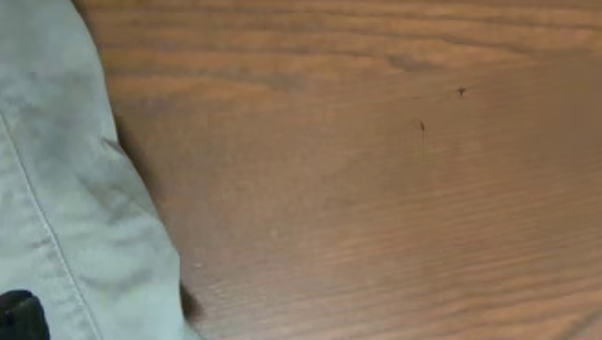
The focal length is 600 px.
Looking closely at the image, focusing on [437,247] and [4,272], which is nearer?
[4,272]

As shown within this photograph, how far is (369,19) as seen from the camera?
0.377 m

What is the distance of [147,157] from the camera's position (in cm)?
33.8

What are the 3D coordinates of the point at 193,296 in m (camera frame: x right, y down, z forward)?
(-0.059, 0.069, 0.341)

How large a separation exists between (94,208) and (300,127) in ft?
0.460

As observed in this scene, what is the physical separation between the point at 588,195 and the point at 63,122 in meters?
0.343

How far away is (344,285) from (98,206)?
161 millimetres

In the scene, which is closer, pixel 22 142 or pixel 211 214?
pixel 22 142

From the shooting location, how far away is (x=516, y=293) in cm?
39.4

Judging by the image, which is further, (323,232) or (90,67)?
(323,232)

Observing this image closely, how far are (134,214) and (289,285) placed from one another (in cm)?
11.5

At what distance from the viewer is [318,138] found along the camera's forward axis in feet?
1.194

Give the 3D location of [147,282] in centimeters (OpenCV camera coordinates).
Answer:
(-6.7, 4.9, 27.3)

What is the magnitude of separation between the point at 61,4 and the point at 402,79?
0.208 meters

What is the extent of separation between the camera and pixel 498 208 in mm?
393

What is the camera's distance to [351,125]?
370 mm

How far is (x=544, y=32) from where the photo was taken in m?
0.412

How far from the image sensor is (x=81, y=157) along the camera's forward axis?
263 mm

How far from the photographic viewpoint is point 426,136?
38.3 cm

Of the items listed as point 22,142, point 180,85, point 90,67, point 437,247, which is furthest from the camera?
point 437,247

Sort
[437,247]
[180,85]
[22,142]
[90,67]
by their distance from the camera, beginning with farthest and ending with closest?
1. [437,247]
2. [180,85]
3. [90,67]
4. [22,142]

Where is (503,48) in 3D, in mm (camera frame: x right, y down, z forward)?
(141, -84, 402)

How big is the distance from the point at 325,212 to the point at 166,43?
137 mm
